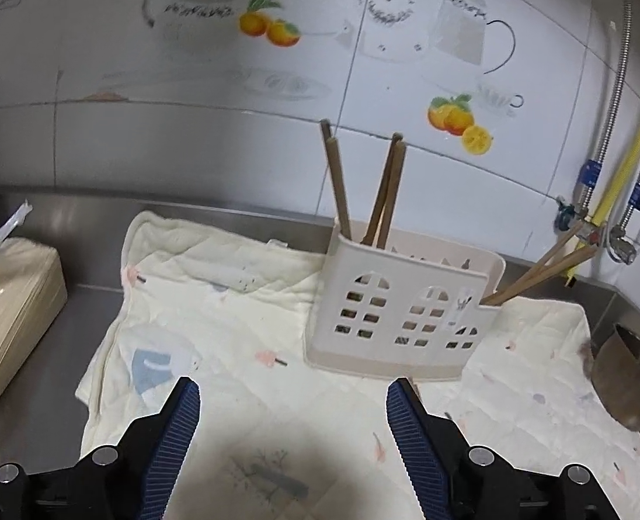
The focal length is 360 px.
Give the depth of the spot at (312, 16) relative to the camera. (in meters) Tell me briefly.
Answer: The camera is separated from the spot at (312, 16) by 0.316 m.
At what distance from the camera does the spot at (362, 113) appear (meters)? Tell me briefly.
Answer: The distance between the lens and the spot at (362, 113) is 0.375 m.
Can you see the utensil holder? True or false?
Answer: True.
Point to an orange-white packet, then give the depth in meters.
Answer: I can't spot any orange-white packet.
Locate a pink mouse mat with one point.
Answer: I can't see the pink mouse mat here.
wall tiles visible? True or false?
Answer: True.
